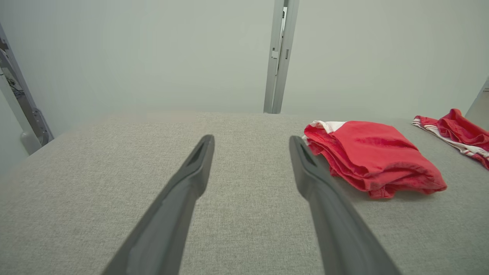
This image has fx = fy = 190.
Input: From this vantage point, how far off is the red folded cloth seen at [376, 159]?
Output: 0.244m.
